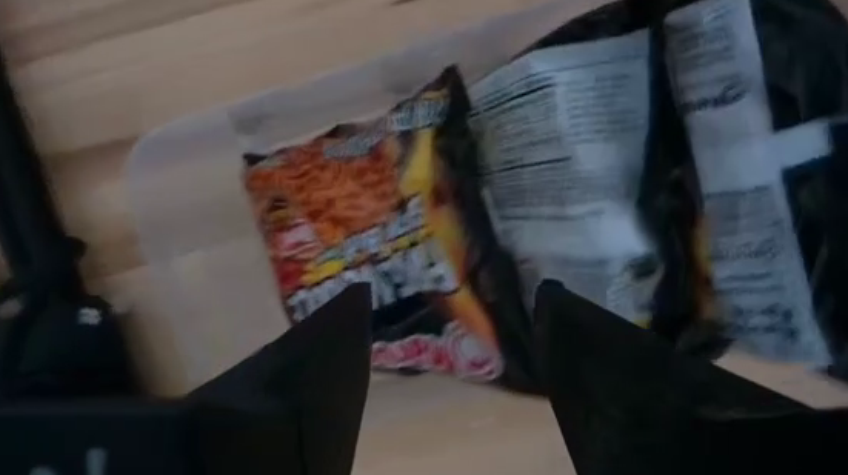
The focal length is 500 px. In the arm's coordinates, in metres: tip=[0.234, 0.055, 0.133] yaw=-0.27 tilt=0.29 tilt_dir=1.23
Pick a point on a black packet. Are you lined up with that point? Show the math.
Black packet: at (764, 48)
Spot straight below the gripper: (428, 240)
Gap right in the picture ~ 0.079 m
Gap up in the picture ~ 0.061 m
Picture right, in the arm's axes = (cos(yaw), sin(yaw)) = (cos(-0.27), sin(-0.27)) = (0.964, -0.267)
Picture up, in the arm's axes = (-sin(yaw), cos(yaw)) = (0.267, 0.964)
Move = gap right * picture right + gap up * picture up = 0.079 * (0.964, -0.267) + 0.061 * (0.267, 0.964) = (0.092, 0.038) m
New position = tip + move = (0.234, 0.055) + (0.092, 0.038) = (0.326, 0.093) m
Length of the move = sqrt(0.092**2 + 0.038**2) = 0.100 m
Lined up (within 0.02 m)? 0.100 >= 0.02, so no
